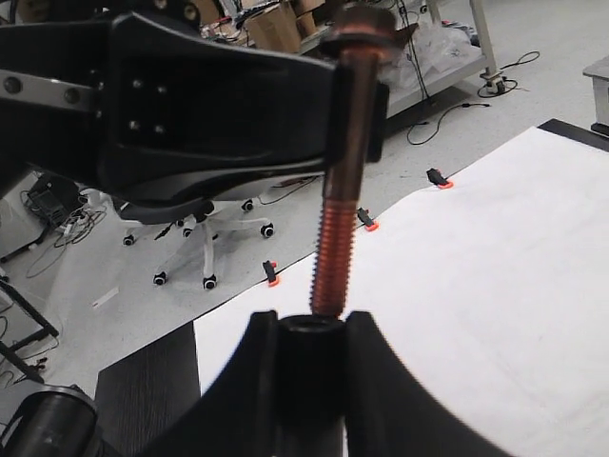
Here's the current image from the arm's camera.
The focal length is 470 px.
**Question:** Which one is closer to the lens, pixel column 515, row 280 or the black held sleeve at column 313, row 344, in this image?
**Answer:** Should be the black held sleeve at column 313, row 344.

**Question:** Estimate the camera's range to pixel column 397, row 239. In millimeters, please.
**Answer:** It's about 658 millimeters away.

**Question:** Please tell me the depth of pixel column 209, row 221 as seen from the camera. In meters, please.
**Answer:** 2.631 meters, roughly.

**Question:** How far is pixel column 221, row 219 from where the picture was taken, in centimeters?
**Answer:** About 263.0 centimeters.

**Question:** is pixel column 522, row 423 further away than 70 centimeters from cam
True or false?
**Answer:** false

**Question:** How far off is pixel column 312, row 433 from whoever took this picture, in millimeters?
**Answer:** It's 103 millimeters away.

